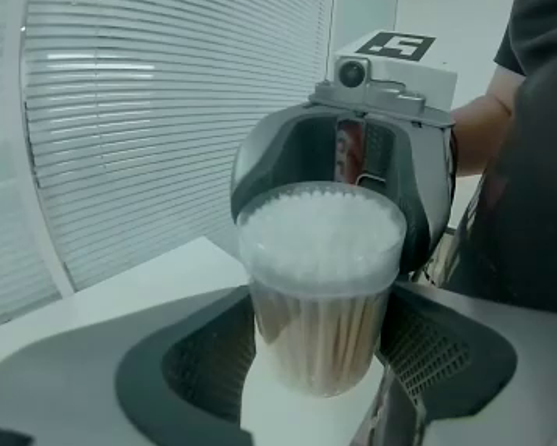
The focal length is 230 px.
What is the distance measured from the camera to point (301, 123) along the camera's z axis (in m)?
0.13

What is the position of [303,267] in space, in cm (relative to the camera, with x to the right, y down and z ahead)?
(0.7, 1.2, 6.4)

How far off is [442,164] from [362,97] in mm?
76

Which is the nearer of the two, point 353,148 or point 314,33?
point 353,148

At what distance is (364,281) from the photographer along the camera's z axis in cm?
6.3

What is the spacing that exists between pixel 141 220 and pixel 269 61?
62.9 cm

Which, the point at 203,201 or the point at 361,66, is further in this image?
the point at 203,201

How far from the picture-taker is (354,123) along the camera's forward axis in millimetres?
134

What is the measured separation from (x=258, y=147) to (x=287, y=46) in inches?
33.05

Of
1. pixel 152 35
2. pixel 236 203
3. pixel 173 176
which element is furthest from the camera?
pixel 173 176

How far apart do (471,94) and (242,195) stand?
86.69 inches

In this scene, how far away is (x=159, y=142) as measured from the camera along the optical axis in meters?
0.54

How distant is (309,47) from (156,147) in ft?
2.35

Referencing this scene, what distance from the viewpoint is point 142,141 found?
1.669 ft

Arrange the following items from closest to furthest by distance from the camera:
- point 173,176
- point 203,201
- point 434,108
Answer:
1. point 434,108
2. point 173,176
3. point 203,201

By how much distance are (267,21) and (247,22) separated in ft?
0.31

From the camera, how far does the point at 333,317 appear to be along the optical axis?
0.224 ft

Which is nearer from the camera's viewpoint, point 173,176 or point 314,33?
point 173,176

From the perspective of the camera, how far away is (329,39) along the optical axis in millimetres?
834

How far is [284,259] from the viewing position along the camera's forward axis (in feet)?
0.22

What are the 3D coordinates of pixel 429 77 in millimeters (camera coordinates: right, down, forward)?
(96, -91, 111)

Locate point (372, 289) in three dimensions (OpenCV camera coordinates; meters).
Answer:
(0.026, 0.020, 0.065)

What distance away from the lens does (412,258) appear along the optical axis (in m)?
0.07
